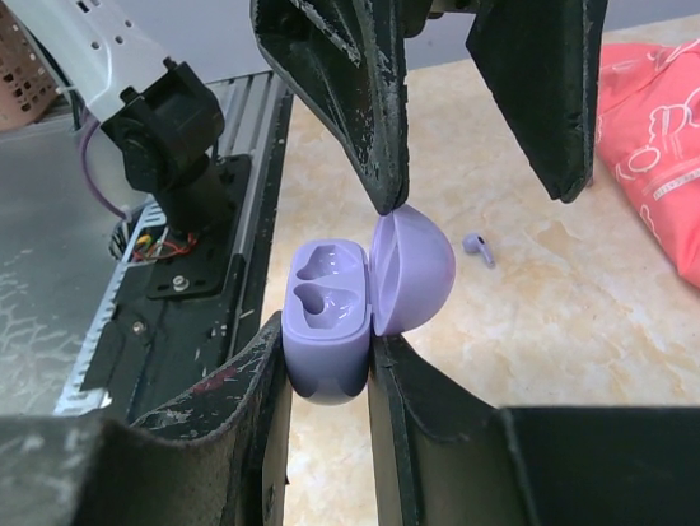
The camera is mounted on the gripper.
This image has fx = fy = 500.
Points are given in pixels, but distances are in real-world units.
distance from pixel (565, 116) to pixel (633, 415) = 4.6in
pixel (307, 517) z-depth = 11.6in
pixel (318, 101) range from camera = 5.7in
depth to pixel (633, 415) = 1.3in
pixel (637, 359) distance to camera = 12.5in
measured distance pixel (307, 517) to pixel (259, 287) = 7.8in
camera-to-pixel (565, 116) distance = 5.2in
camera range to pixel (223, 255) = 17.9in
